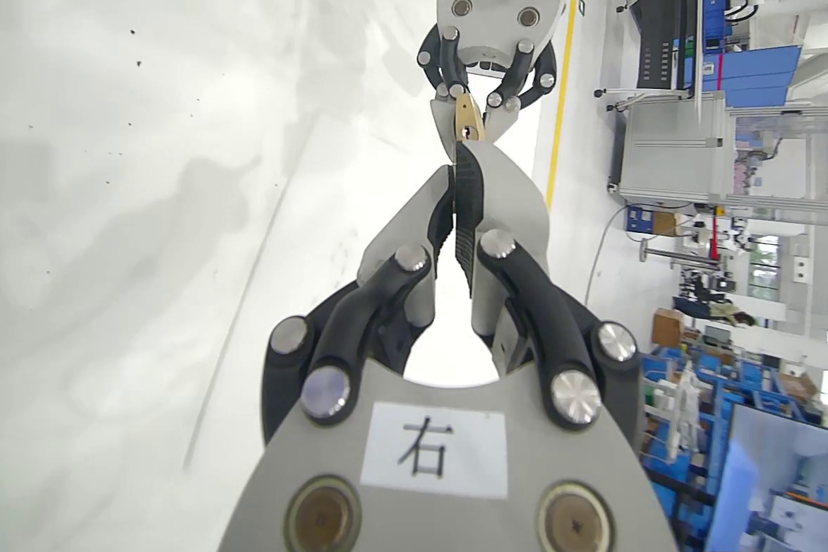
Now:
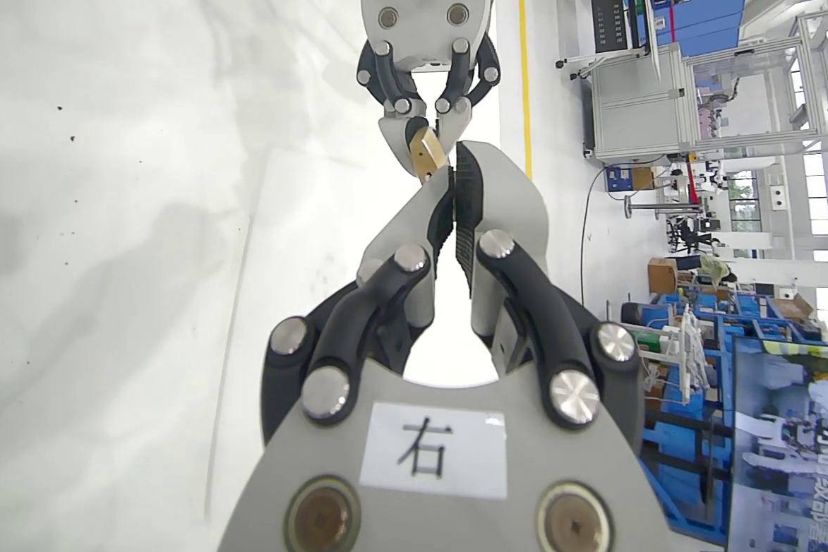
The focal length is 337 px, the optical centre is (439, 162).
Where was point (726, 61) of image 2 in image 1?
[771, 119]
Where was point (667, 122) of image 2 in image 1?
[699, 170]
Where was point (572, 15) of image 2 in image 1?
[618, 47]
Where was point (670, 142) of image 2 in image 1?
[699, 191]
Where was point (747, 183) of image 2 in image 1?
[771, 249]
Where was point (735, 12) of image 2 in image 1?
[787, 71]
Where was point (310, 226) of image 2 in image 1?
[344, 198]
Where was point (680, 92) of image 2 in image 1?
[718, 141]
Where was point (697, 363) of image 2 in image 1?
[689, 424]
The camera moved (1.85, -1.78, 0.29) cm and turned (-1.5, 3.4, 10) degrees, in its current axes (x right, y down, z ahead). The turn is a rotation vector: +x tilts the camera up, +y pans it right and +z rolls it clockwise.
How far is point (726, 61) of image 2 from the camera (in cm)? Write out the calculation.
In image 1: (771, 119)
Lens distortion: too large to triangulate
Estimated depth ≈ 266.2 cm
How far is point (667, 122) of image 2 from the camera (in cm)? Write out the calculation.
In image 1: (699, 170)
Lens distortion: small
With the camera's turn undone = (699, 170) rotated by (1.5, -3.4, -10) degrees = (666, 119)
Shift in y = 119 − 122 = -3 px, too small to triangulate
Estimated depth ≈ 280.7 cm
